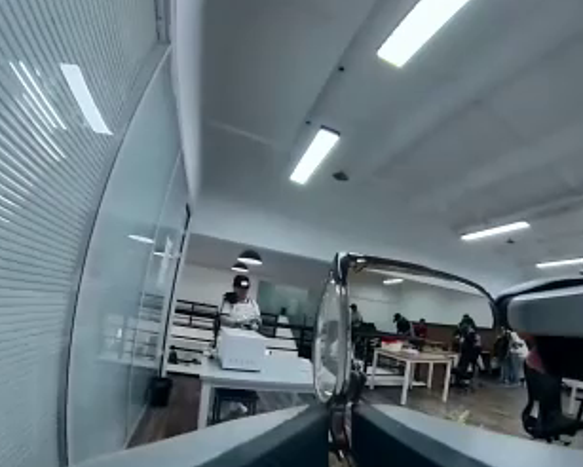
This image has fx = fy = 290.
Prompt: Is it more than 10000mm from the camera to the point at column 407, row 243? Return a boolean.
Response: False

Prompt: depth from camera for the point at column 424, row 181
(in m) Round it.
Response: 4.45m.

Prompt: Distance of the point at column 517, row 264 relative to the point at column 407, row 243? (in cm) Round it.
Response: 321cm.

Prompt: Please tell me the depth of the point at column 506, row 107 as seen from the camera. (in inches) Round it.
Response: 102in.

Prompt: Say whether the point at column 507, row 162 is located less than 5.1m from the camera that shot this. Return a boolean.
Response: True

